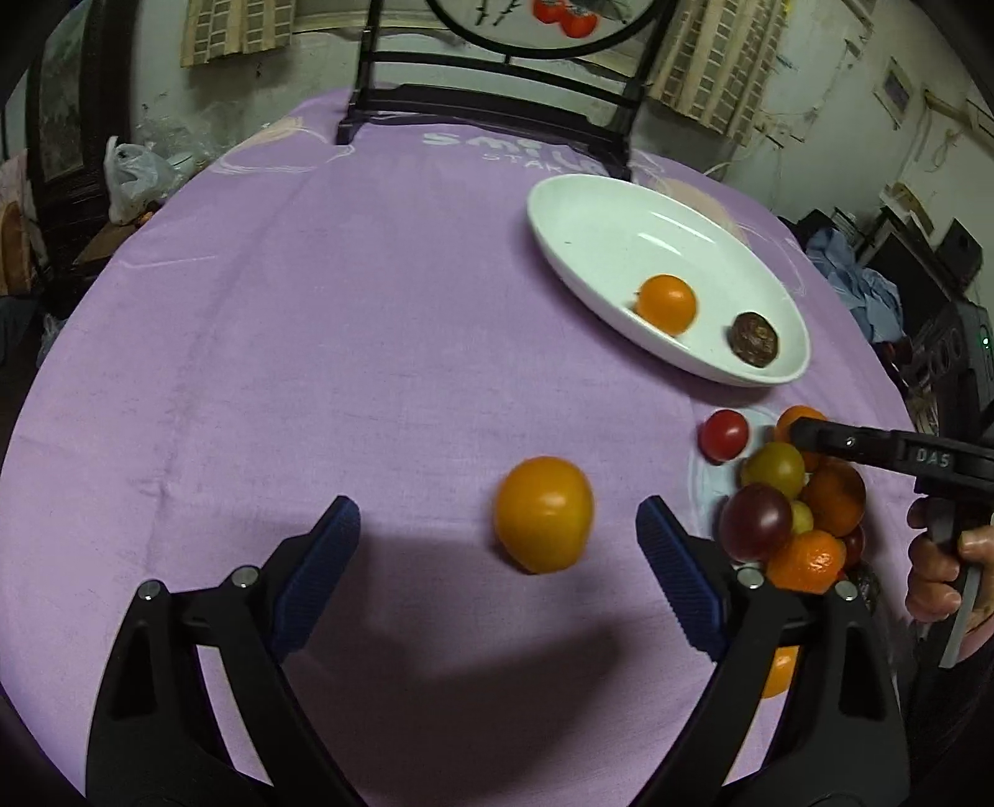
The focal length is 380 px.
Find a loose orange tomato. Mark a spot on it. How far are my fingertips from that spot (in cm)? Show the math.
Where the fingertips would meet: pixel (496, 493), depth ≈ 13.1 cm
Loose orange tomato: pixel (542, 514), depth ≈ 11.8 cm
Forward = object depth − fingertip depth = 11.8 − 13.1 = -1.3 cm
Right of the fingertips ≈ 1.5 cm
Down from the fingertips ≈ 0.4 cm
Distance = √(forward² + right² + down²) = √((-1.3)² + 1.5² + 0.4²) = 2.0 cm
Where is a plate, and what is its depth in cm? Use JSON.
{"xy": [596, 229], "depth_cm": 29.9}
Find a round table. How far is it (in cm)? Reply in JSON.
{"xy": [279, 310], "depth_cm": 17.1}
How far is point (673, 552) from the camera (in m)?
0.09
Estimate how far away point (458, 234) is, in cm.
24.6
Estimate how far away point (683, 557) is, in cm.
8.0
